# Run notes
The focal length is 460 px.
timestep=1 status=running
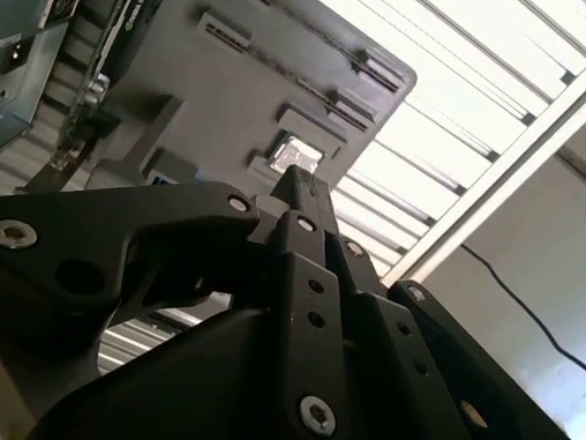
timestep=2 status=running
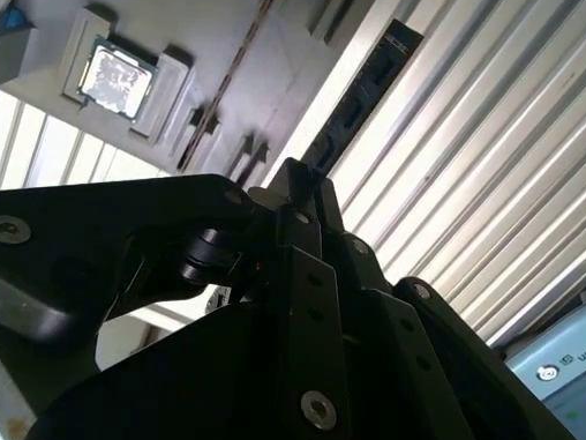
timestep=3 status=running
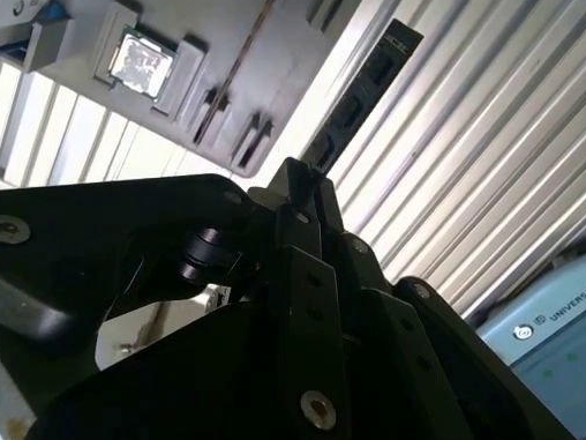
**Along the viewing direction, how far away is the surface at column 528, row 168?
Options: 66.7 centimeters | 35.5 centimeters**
35.5 centimeters

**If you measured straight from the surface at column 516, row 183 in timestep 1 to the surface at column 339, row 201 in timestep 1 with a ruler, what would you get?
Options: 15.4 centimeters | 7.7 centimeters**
15.4 centimeters

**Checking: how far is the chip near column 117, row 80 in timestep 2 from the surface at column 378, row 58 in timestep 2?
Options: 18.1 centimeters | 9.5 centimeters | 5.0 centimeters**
18.1 centimeters

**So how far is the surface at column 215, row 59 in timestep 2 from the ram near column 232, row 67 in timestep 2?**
1.1 centimeters

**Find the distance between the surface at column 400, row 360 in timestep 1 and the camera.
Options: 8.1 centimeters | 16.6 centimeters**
8.1 centimeters

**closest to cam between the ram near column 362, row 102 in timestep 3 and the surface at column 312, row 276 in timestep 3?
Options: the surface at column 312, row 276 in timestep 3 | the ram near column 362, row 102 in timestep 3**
the surface at column 312, row 276 in timestep 3

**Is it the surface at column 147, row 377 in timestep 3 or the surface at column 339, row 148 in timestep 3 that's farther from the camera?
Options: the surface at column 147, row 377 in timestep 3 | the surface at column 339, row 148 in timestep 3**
the surface at column 339, row 148 in timestep 3

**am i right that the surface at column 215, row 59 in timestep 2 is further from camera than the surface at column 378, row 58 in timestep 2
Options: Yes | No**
Yes

